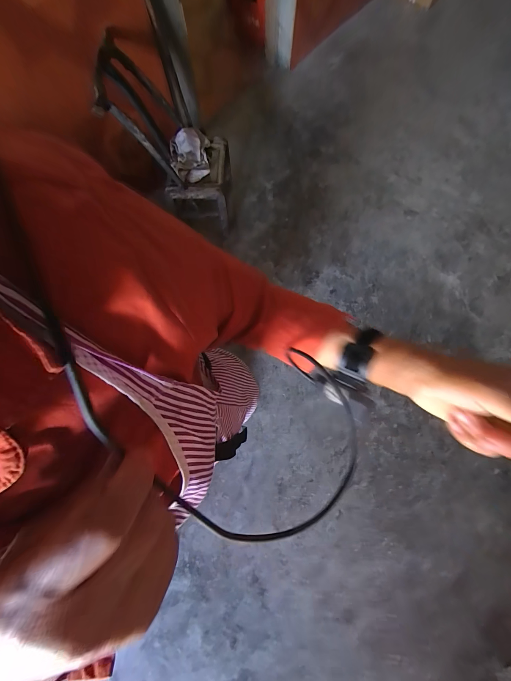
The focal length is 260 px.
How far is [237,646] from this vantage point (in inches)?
42.67

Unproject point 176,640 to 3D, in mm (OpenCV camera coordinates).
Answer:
(-330, 1250, 1081)

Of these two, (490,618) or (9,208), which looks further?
(490,618)

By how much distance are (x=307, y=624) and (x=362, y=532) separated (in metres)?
0.419

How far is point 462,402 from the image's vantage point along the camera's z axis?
220 millimetres

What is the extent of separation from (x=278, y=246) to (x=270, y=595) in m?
1.676

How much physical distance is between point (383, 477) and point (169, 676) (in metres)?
1.206

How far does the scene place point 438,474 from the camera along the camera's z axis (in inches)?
45.00

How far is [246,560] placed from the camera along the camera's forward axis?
1.186 m

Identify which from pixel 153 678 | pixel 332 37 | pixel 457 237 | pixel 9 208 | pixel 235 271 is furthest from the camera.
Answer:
pixel 332 37

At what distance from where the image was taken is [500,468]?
3.653ft

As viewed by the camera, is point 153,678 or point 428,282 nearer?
point 153,678

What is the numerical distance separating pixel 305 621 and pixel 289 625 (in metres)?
0.067

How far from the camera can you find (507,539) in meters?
1.193

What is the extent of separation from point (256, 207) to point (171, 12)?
2.725ft

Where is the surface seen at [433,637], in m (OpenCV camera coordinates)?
(0.737, 1.226, 1.072)

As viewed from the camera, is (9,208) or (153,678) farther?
(153,678)

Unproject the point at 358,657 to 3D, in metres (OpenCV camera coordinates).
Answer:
(0.420, 1.294, 1.057)

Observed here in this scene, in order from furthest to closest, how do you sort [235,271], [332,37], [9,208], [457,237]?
[332,37], [457,237], [235,271], [9,208]

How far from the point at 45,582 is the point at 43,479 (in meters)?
0.070

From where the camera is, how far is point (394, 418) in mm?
1255

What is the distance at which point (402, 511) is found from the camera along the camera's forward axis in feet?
3.798

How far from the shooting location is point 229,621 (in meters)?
1.096
